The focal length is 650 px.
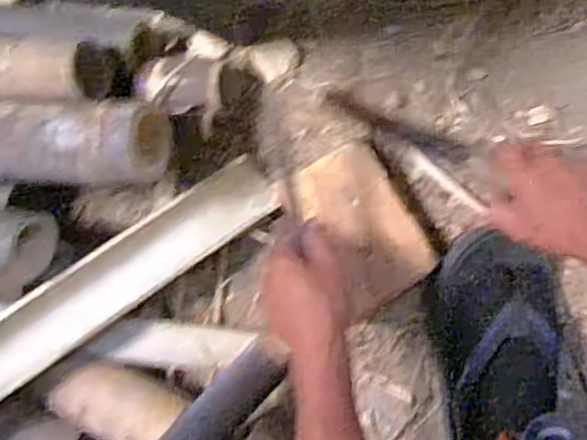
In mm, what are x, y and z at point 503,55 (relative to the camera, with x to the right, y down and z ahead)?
(224, -175, 651)

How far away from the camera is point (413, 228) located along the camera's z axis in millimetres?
677

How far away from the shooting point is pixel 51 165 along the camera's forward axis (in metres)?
0.697

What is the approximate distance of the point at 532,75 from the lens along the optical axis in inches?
25.44

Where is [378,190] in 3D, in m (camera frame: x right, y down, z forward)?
(0.091, -0.033, 0.678)

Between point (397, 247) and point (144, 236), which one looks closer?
point (397, 247)

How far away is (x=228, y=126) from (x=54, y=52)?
203 mm

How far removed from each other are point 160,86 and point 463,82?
32.4cm

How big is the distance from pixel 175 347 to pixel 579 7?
569 millimetres

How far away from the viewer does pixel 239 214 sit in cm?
77.4

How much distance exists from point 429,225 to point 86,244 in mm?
398

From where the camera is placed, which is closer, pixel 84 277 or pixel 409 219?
pixel 409 219

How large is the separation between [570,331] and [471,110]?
0.247 metres

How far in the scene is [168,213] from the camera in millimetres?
771

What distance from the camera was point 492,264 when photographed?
2.130 feet

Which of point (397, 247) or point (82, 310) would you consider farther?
point (82, 310)

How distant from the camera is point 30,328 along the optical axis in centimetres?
74.8

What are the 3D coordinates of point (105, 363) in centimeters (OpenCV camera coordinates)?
(-19.2, 14.6, 75.9)

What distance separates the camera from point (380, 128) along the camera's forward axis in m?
0.705

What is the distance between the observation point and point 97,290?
2.493ft

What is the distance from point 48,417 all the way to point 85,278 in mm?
143
